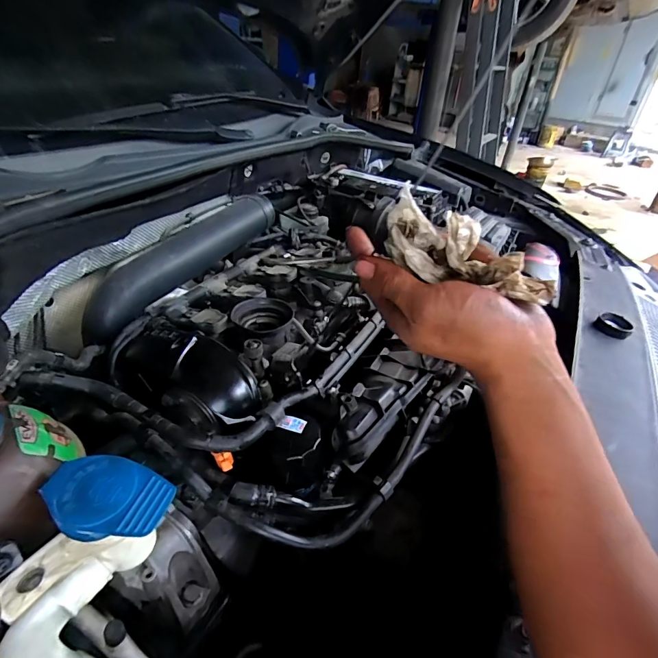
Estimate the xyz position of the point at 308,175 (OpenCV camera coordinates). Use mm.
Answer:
(-53, -386, 1028)

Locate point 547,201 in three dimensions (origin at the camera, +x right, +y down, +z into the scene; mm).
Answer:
(621, -364, 1160)

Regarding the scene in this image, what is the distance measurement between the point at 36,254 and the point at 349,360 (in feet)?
1.434

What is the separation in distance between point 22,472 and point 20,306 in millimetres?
316

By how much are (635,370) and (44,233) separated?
82.7 cm

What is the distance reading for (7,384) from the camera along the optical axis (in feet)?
1.184

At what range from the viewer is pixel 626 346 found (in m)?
0.620

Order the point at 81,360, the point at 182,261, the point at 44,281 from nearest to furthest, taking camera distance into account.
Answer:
the point at 81,360, the point at 44,281, the point at 182,261

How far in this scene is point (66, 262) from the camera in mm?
608

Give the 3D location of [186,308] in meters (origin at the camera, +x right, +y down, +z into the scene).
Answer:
(-0.206, -0.029, 0.589)

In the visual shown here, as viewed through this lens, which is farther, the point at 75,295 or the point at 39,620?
the point at 75,295

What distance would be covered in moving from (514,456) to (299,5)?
114.1 centimetres

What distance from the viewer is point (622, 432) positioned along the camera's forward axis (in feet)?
1.582

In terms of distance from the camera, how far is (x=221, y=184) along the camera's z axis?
0.832m

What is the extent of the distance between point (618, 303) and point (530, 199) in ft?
1.779

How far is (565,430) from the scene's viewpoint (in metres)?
0.224

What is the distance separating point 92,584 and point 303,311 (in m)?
0.423

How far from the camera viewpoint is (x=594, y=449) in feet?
0.739

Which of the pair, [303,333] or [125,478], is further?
[303,333]

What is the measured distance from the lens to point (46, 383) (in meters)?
0.429

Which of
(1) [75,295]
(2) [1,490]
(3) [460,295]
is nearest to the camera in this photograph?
(3) [460,295]

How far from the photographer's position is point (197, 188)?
75.4cm

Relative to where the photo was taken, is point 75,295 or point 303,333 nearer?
point 303,333
